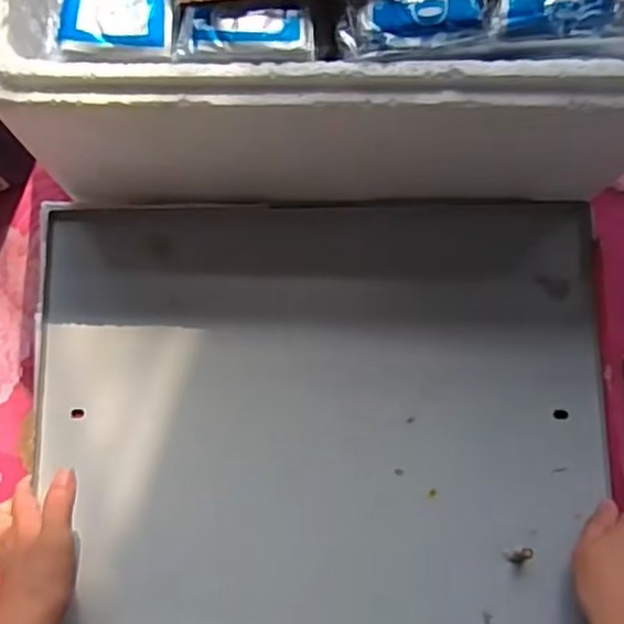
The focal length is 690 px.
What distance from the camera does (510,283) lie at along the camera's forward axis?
1.783ft

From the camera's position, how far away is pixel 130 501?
505 millimetres

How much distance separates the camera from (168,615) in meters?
0.486

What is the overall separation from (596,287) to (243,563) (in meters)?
0.340

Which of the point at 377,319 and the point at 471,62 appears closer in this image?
the point at 471,62

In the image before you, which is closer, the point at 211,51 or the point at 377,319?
the point at 211,51

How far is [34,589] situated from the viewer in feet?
1.318

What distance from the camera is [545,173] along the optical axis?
1.713 feet

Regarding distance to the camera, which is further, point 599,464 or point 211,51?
point 599,464

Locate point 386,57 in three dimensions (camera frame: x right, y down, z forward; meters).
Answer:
(0.041, -0.145, 0.421)

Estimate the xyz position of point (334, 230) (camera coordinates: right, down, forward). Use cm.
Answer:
(1.5, -6.1, 55.0)

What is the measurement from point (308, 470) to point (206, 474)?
0.256 ft

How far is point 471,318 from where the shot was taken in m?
0.542

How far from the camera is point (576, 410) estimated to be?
537 millimetres

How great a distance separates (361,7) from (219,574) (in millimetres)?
390

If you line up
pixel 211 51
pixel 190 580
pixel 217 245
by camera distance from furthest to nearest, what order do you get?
pixel 217 245, pixel 190 580, pixel 211 51

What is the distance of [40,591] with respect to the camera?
40.2 centimetres

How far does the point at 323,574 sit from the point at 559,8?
39.2 centimetres

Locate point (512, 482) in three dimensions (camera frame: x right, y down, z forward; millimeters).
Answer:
(147, 129, 526)

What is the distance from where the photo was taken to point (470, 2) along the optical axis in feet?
1.355

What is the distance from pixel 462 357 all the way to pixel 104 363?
0.278 m

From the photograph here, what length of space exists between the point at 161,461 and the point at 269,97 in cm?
27.6

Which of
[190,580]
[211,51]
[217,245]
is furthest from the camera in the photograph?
[217,245]
